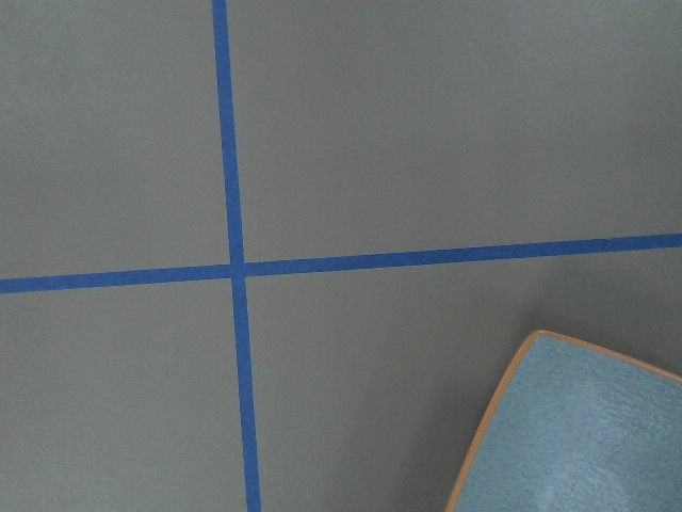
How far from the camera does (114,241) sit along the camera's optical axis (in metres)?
0.355

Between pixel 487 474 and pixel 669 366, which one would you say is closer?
pixel 487 474

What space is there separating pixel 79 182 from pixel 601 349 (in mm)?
365

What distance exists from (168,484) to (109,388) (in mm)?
82

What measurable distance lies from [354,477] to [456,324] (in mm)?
133

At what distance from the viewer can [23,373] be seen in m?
0.354

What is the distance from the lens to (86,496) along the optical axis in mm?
356

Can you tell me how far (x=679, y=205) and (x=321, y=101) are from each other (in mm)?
272

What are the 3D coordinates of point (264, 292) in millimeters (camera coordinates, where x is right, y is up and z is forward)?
(-55, -25, 357)

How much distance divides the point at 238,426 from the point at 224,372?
0.131 feet

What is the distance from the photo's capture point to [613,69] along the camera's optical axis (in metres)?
0.359

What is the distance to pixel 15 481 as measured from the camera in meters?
0.355

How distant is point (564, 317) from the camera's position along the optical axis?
0.360m

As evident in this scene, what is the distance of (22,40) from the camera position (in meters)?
0.352

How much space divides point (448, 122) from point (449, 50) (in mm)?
51

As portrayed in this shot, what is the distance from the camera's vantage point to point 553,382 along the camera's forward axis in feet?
0.993

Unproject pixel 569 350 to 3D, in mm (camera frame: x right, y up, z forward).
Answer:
(137, -55, 296)

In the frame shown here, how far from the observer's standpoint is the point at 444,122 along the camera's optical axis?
1.173ft

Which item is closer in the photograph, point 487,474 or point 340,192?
point 487,474

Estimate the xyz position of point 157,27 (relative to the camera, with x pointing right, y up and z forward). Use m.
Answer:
(-0.132, 0.165, 0.354)
